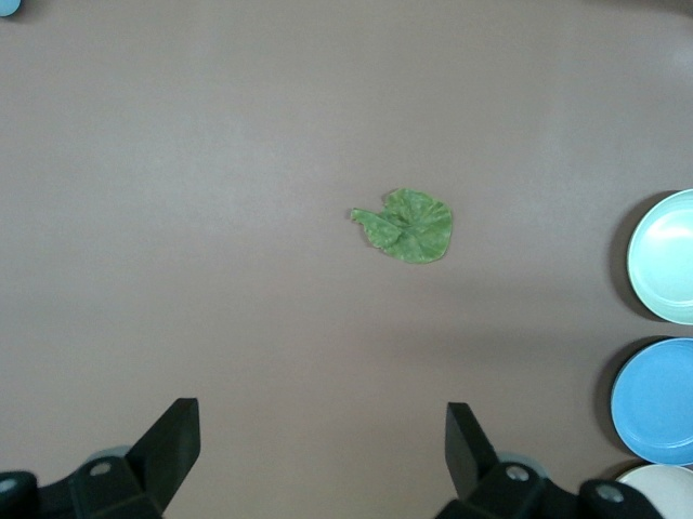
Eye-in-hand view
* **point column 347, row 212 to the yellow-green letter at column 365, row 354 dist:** not in view
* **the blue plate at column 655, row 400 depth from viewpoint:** 635mm
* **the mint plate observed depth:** 610mm
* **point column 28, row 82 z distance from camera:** 597mm
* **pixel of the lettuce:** column 410, row 225
